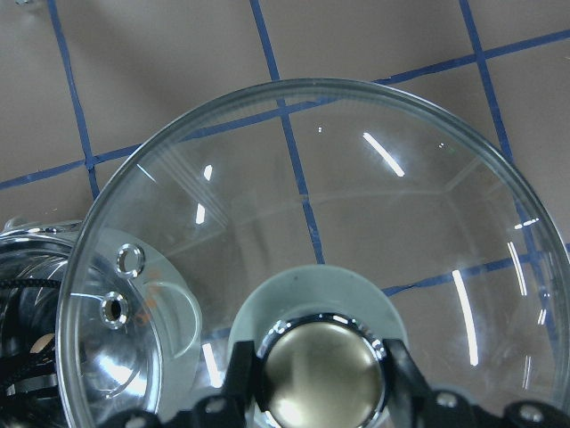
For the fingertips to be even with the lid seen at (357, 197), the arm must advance 31.9 cm.
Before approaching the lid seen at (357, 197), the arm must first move 6.8 cm to the right and 4.2 cm up.
